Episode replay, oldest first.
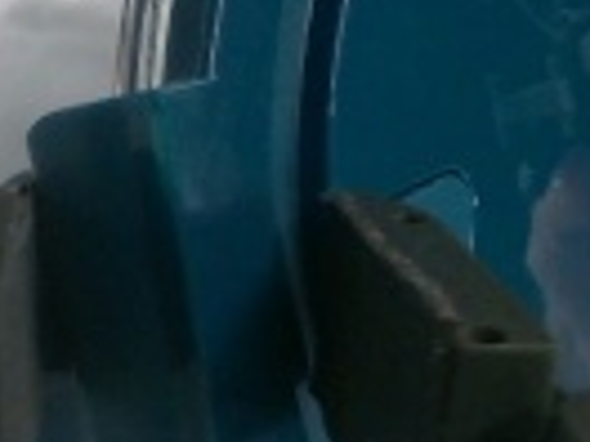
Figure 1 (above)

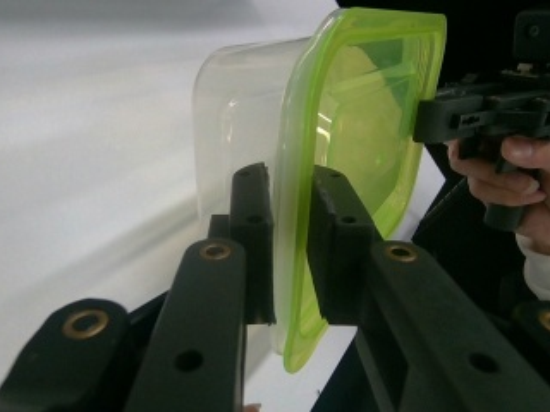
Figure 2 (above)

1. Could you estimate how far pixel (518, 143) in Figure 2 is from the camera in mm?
Somewhere near 228 millimeters.
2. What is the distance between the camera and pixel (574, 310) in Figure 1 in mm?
Somewhere near 197 millimeters.
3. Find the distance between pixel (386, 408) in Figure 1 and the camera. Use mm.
Roughly 91 millimeters from the viewpoint.
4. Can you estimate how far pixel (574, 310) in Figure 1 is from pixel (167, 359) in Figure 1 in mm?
Best guess: 117 millimeters.
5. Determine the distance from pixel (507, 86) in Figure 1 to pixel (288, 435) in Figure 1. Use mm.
My estimate is 87 millimeters.
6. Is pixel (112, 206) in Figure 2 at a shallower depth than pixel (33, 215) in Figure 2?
no
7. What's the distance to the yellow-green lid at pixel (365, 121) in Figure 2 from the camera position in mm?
191 millimeters or so.
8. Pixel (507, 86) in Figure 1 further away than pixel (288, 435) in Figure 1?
yes
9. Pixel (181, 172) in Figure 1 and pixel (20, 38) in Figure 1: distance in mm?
approx 64 millimeters
